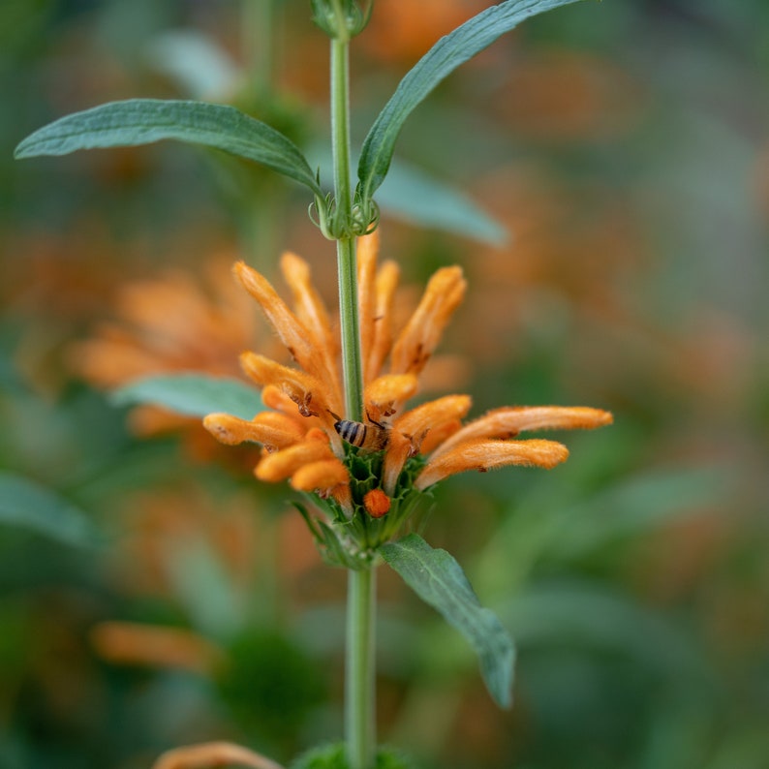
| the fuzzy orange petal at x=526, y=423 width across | 0.5 cm. |
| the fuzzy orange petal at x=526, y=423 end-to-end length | 3.8 cm. |
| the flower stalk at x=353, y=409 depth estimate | 31.9 cm. |
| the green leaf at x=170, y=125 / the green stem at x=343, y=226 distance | 3.9 cm. |
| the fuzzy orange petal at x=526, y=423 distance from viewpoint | 32.6 cm. |
